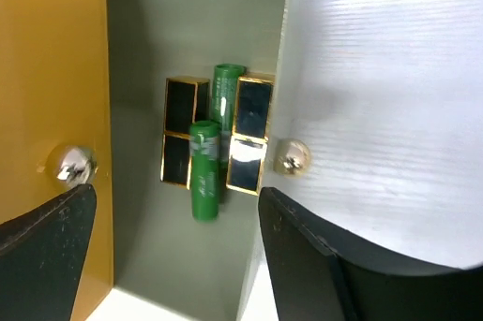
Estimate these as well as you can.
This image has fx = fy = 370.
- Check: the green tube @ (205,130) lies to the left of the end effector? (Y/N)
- N
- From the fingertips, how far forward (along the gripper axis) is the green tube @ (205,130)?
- 74 mm
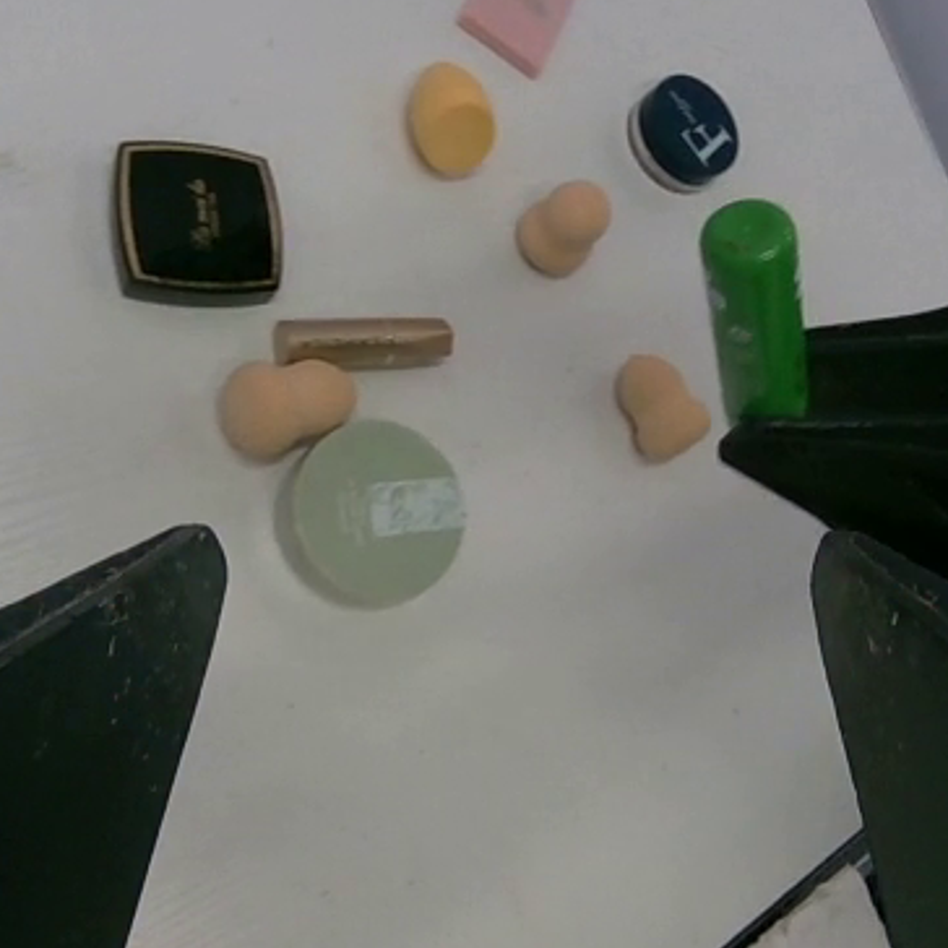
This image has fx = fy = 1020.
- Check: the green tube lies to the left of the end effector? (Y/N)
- N
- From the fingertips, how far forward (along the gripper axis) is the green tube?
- 61 mm
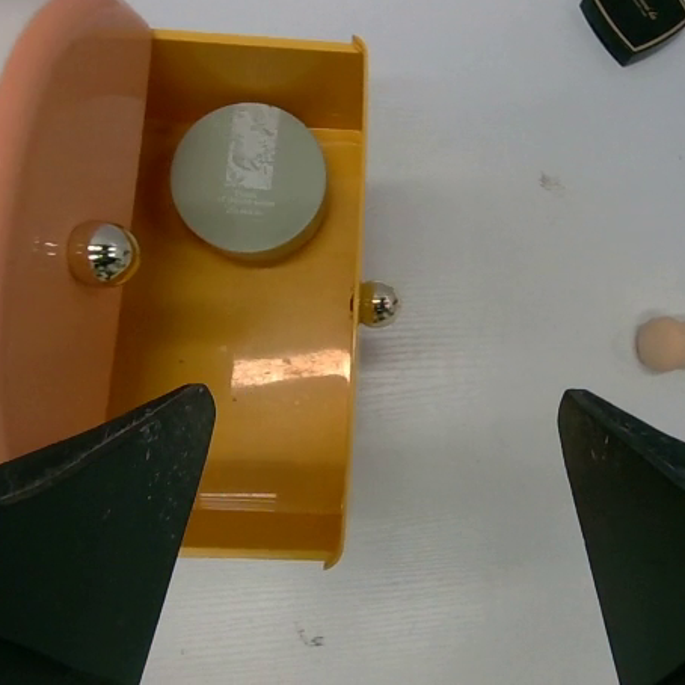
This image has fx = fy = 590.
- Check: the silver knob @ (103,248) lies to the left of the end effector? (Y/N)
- Y
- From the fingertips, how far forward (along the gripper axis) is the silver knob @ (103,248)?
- 61 mm
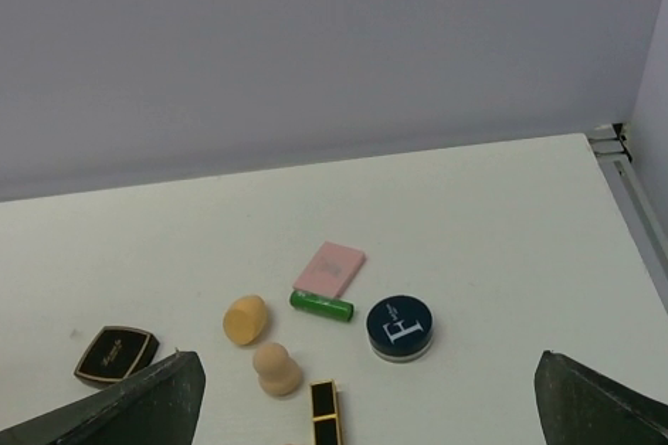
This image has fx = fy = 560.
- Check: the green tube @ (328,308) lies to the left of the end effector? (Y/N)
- Y
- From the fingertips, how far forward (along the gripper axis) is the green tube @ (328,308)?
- 274 mm
